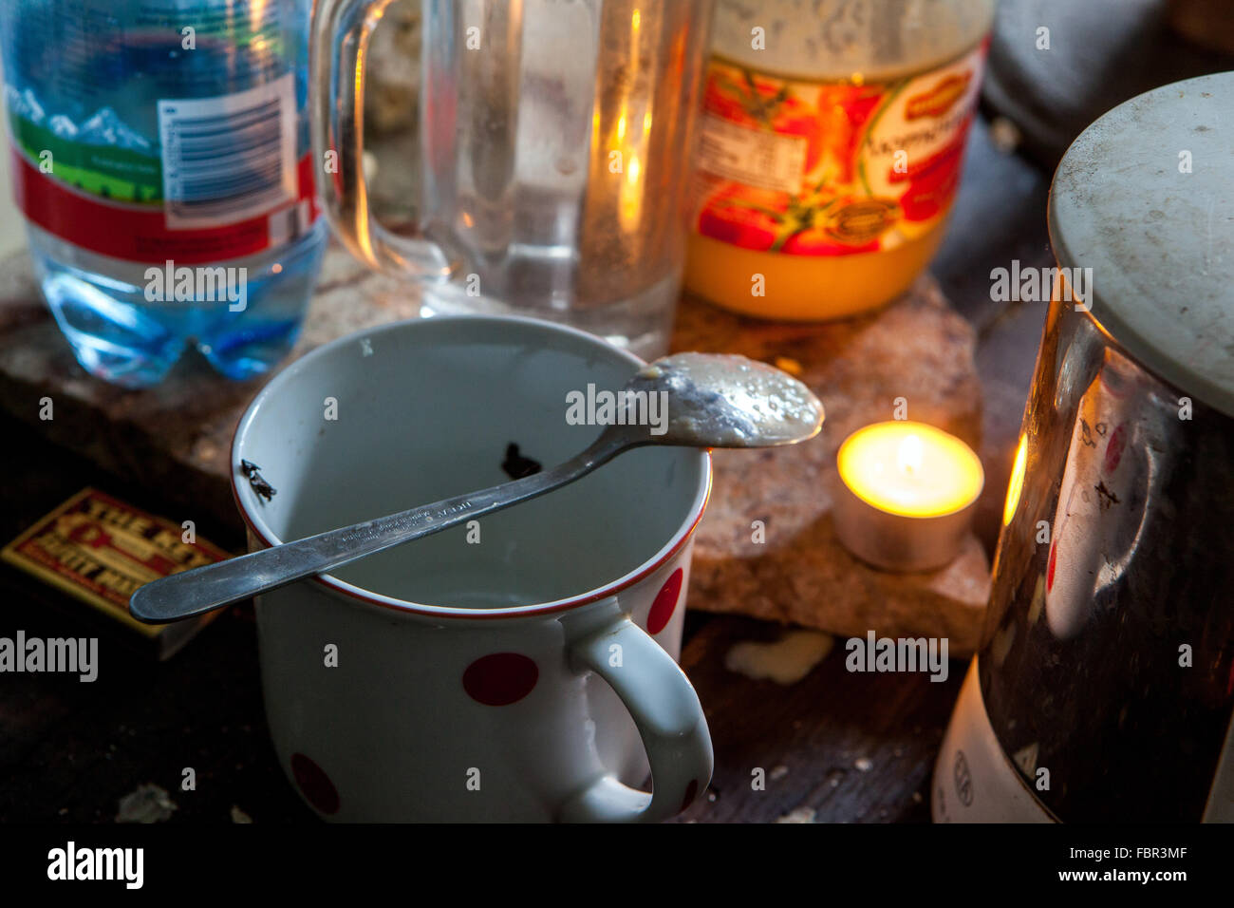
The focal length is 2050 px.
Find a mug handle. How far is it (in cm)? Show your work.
Location: (653, 722)
Edges: (613, 605), (658, 821)
Size in pixels = √((658 - 613)² + (821 - 605)²) = 221 px
True size ≈ 4.1 cm
Depth = focal length · true size / size in pixels = 2050 · 4.1 / 221 = 38.0 cm
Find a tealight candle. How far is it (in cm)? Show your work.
Location: (906, 494)
Edges: (888, 570), (924, 423)
Size in pixels = √((924 - 888)² + (570 - 423)²) = 151 px
True size ≈ 3.7 cm
Depth = focal length · true size / size in pixels = 2050 · 3.7 / 151 = 50.2 cm
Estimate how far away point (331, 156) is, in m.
0.489
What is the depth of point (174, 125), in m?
0.478
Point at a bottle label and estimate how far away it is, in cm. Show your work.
Location: (831, 159)
Edges: (695, 178), (966, 136)
Size in pixels = √((966 - 695)² + (178 - 136)²) = 274 px
True size ≈ 7.2 cm
Depth = focal length · true size / size in pixels = 2050 · 7.2 / 274 = 53.9 cm
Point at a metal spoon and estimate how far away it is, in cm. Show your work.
Location: (691, 423)
Edges: (134, 615), (800, 383)
Size in pixels = √((800 - 134)² + (615 - 383)²) = 705 px
True size ≈ 14.7 cm
Depth = focal length · true size / size in pixels = 2050 · 14.7 / 705 = 42.7 cm
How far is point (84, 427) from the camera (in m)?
0.520
